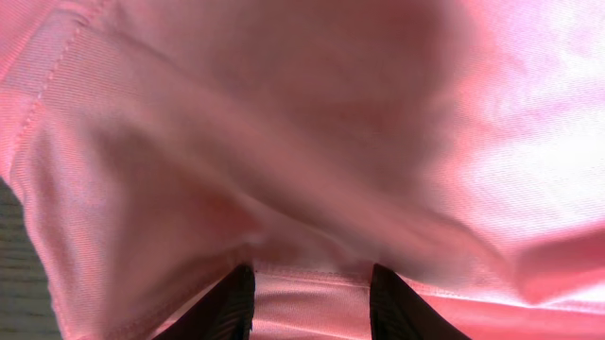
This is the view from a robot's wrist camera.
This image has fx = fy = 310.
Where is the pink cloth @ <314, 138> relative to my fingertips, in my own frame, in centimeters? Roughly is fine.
Estimate: 0 centimetres right, 4 centimetres up and 1 centimetre forward.

